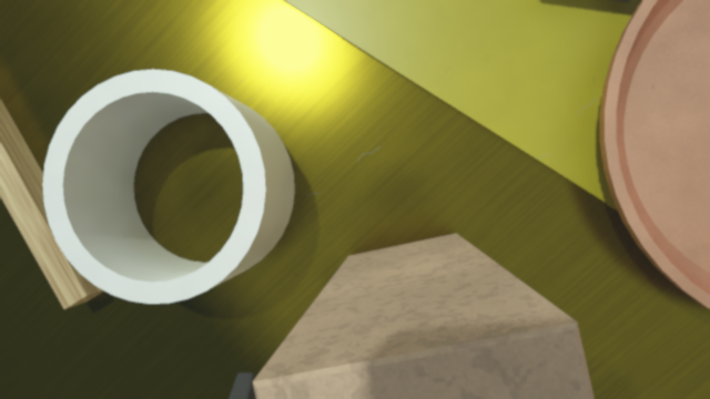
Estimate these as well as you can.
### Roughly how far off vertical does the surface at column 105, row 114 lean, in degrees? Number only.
0

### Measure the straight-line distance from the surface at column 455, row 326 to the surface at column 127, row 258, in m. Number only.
0.165

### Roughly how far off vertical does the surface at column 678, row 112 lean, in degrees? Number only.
90

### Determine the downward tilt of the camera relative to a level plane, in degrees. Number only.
84

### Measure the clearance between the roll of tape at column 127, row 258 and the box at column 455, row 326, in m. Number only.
0.034

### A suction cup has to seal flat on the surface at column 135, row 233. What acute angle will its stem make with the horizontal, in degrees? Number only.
0

